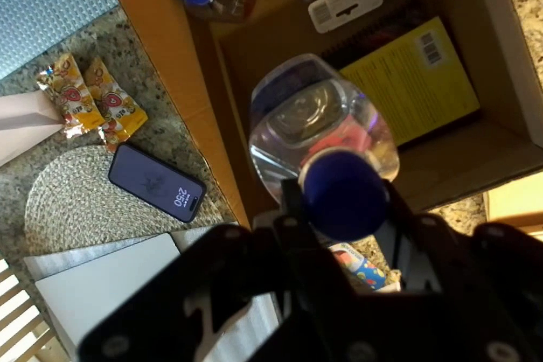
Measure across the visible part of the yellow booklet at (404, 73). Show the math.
Actual size ≈ 13.9 cm
Endpoints: (388, 43), (435, 129)
Size in pixels = √((435 - 388)² + (129 - 43)²) = 98 px
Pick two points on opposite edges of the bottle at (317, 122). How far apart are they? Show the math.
Actual size ≈ 6.6 cm
Endpoints: (250, 136), (377, 111)
Size in pixels = √((377 - 250)² + (136 - 111)²) = 129 px
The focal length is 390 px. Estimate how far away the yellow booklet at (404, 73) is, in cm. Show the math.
Distance = focal length × actual size / size in pixels = 390 × 13.9 / 98 = 55.3 cm
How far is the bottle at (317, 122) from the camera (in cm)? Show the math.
Distance = focal length × actual size / size in pixels = 390 × 6.6 / 129 = 20.0 cm
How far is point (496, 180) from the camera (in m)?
0.37
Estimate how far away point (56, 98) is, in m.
0.57
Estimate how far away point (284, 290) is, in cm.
11.3
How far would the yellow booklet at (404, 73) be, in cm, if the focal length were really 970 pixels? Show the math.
Distance = focal length × actual size / size in pixels = 970 × 13.9 / 98 = 137.6 cm
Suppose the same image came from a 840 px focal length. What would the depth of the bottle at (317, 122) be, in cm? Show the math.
Distance = focal length × actual size / size in pixels = 840 × 6.6 / 129 = 43.0 cm
